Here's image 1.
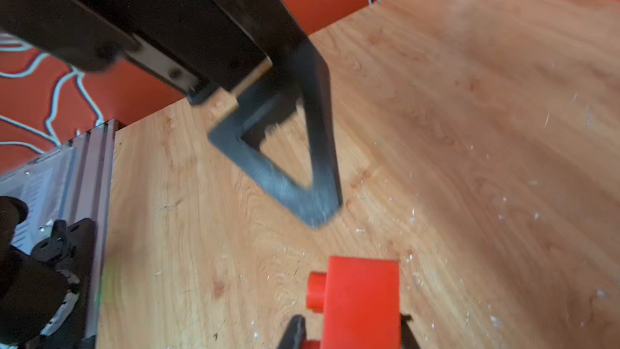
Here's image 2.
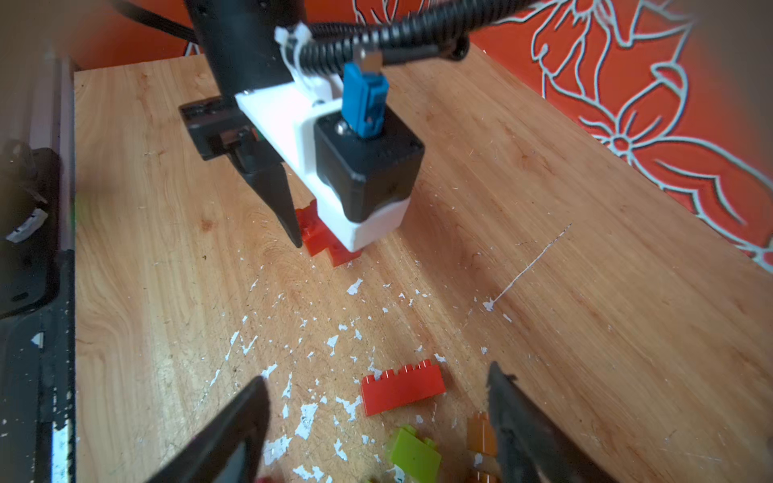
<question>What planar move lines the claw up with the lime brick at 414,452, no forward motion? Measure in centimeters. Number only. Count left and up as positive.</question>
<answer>(-2.4, -12.2)</answer>
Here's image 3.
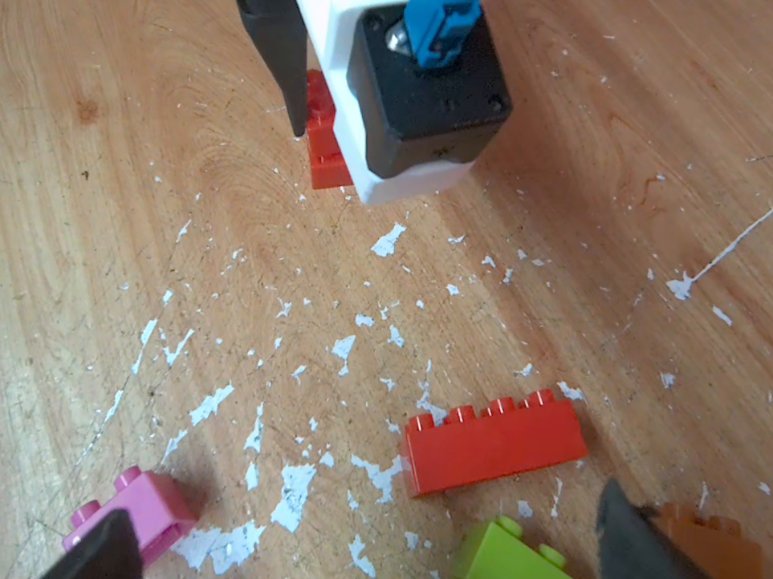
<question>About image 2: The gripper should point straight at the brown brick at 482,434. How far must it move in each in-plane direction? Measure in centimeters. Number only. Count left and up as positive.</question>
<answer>(-7.6, -12.7)</answer>
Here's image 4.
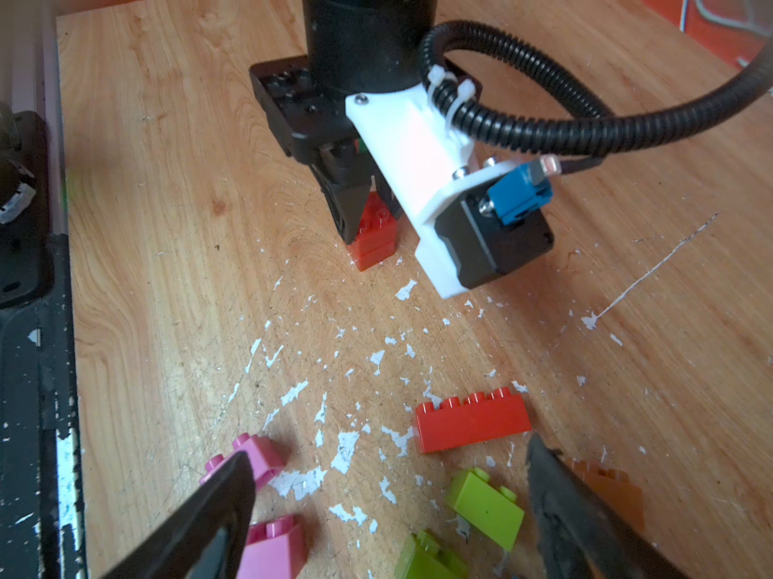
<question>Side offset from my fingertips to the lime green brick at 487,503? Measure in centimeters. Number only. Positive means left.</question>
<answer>-4.9</answer>
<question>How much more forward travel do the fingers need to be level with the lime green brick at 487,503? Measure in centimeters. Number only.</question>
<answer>4.1</answer>
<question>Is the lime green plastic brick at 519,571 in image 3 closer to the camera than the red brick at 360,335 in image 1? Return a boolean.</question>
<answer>false</answer>
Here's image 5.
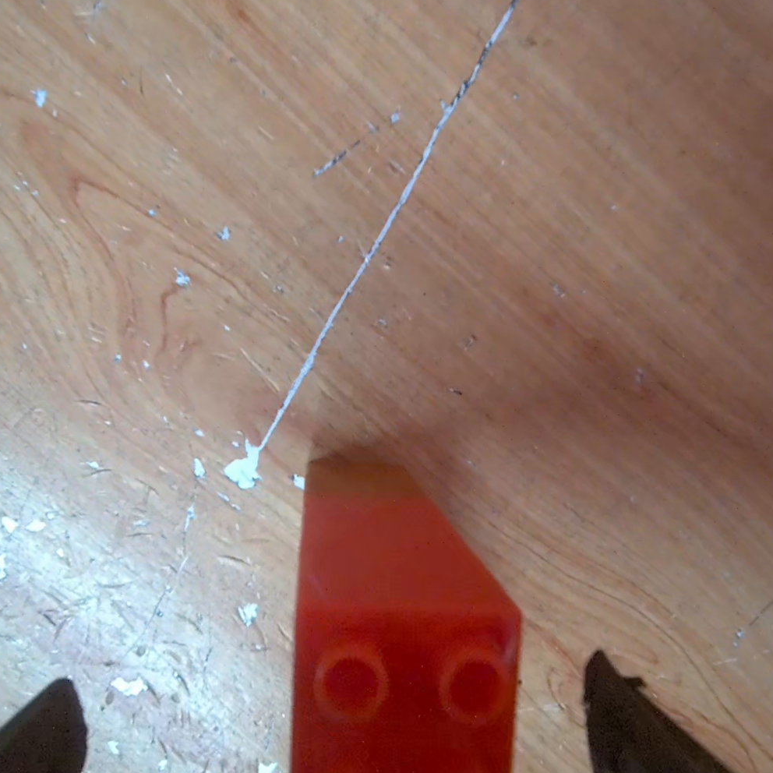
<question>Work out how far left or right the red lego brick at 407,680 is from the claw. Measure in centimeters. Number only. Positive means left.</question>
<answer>-0.9</answer>
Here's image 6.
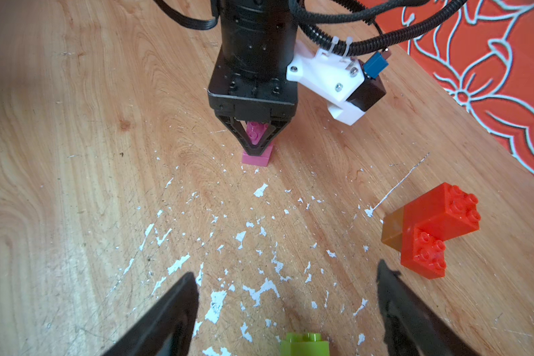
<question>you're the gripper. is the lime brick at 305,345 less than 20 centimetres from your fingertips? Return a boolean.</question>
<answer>true</answer>
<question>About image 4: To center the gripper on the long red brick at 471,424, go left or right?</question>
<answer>right</answer>
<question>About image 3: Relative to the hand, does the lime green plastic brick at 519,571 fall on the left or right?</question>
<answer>right</answer>
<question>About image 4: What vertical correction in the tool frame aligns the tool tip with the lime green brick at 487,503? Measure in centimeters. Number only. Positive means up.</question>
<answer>-8.4</answer>
